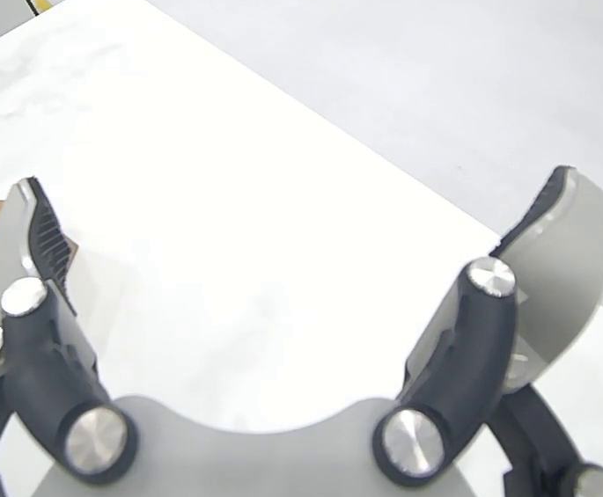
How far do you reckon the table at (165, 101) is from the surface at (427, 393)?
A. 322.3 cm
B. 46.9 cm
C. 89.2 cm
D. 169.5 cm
B. 46.9 cm
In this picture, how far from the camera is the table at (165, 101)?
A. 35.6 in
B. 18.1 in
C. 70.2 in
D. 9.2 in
B. 18.1 in
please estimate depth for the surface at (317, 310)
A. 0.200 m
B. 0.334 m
B. 0.334 m
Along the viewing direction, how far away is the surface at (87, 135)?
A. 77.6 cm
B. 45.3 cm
B. 45.3 cm
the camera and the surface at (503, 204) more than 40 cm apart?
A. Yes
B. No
A. Yes
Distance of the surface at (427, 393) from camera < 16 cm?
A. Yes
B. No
A. Yes
